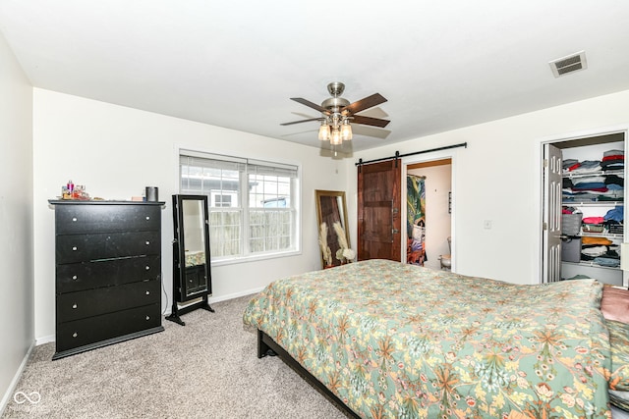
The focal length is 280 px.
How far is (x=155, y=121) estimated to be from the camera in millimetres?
3322

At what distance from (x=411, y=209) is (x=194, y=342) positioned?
14.4ft

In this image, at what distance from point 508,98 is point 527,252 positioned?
6.04 feet

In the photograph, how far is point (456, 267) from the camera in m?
3.92

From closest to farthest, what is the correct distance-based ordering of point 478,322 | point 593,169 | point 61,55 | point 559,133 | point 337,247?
point 478,322 < point 61,55 < point 559,133 < point 593,169 < point 337,247

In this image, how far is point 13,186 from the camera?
2.09 meters

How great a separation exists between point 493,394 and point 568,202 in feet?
13.7

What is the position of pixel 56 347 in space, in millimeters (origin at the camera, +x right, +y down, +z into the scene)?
(-2249, 1208, 2398)

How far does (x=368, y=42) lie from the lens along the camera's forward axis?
74.7 inches

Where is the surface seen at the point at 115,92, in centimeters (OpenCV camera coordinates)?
(-197, -116, 272)

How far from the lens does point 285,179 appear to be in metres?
4.71

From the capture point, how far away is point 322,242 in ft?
16.3

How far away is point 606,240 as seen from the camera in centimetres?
365

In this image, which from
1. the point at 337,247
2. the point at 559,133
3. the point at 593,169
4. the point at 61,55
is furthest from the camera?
the point at 337,247

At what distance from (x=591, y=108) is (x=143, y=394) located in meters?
4.84

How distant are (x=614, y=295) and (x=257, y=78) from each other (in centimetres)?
292

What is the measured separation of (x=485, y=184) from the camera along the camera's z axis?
369cm

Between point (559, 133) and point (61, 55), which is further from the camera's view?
point (559, 133)

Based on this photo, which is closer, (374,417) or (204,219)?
(374,417)

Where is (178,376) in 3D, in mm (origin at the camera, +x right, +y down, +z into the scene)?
(-1067, 1309, 2156)

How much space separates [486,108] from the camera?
10.3 ft

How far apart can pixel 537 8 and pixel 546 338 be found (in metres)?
1.78

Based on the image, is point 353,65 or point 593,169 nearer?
point 353,65
